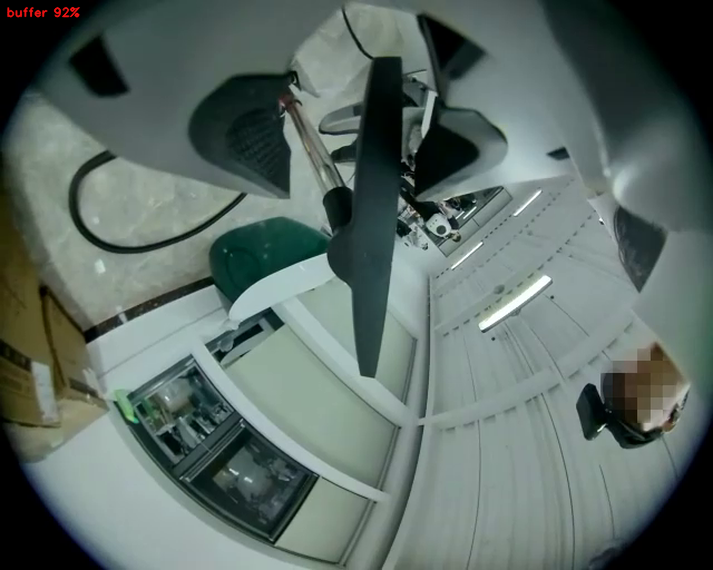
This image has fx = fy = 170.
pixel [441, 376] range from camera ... 2.23 metres
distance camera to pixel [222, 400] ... 0.93 metres
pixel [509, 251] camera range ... 3.13 metres
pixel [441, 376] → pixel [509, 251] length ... 3.32 metres
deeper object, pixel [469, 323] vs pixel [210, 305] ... Pixel [469, 323]
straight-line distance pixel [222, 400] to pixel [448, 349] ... 3.17 metres
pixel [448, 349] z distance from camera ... 2.64 metres
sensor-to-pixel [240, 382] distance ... 1.04 metres
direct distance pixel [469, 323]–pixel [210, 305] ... 3.68 metres
